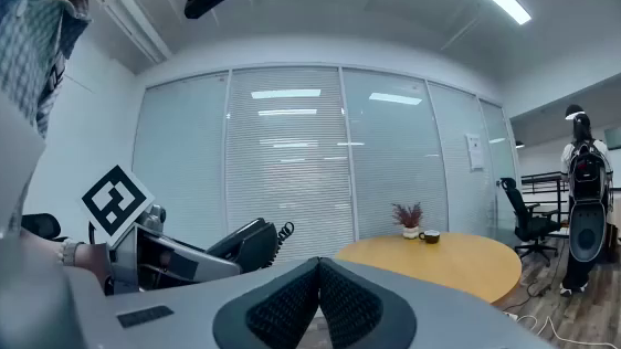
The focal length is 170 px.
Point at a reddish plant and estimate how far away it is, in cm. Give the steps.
Pixel: (408, 217)
Opposite edges: (393, 216), (421, 215)
Apparent size = √((421 - 393)² + (216 - 215)²) = 28 px
Physical size ≈ 19.5 cm
Depth = focal length × physical size / apparent size = 170 × 19.5 / 28 = 118.4 cm
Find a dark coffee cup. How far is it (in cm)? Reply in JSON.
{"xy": [430, 235], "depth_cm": 90.4}
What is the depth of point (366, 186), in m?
1.405
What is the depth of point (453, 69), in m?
1.727
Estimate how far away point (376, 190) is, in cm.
141.4
